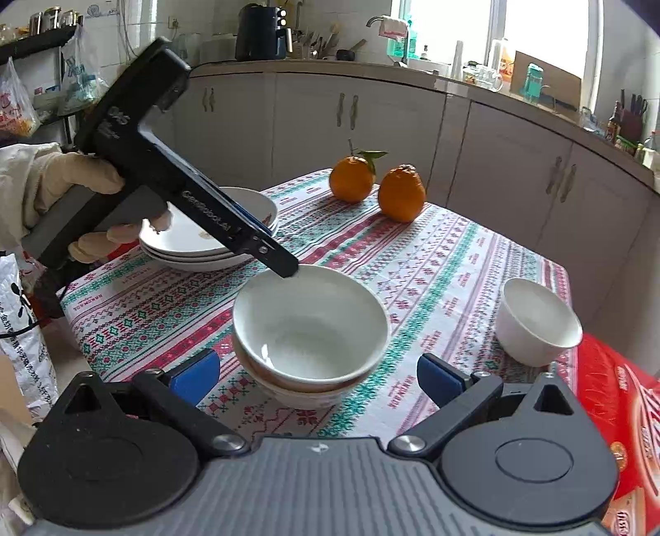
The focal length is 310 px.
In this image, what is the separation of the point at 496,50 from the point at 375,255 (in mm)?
1370

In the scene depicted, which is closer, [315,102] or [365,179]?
[365,179]

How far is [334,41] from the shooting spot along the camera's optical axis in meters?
1.301

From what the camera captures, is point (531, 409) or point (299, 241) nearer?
point (531, 409)

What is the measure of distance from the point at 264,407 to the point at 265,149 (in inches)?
54.93

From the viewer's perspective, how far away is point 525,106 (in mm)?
689

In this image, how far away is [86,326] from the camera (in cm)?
25.1

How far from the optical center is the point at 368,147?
1.113 meters

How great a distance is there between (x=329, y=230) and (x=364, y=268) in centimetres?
9.8

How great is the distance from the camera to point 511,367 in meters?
0.266

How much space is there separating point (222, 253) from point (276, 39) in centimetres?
137.0

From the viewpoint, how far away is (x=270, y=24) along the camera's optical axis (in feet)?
3.403

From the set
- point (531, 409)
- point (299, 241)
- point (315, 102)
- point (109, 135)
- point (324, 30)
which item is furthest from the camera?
point (324, 30)

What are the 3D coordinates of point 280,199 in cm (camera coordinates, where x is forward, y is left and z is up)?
(51.2, 6.9, 14.3)

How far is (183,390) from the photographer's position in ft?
0.328

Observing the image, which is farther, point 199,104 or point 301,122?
point 199,104

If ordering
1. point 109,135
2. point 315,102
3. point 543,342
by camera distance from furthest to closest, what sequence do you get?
point 315,102 → point 543,342 → point 109,135

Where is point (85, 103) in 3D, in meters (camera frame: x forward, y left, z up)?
(0.794, 0.941, 0.720)

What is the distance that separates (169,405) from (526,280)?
0.368 m

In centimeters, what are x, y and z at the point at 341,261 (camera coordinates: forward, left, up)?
(38.6, -2.7, 2.7)

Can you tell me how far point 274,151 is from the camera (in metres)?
1.361

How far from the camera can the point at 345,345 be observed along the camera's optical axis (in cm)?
22.5

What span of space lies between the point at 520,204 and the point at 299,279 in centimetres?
101.0
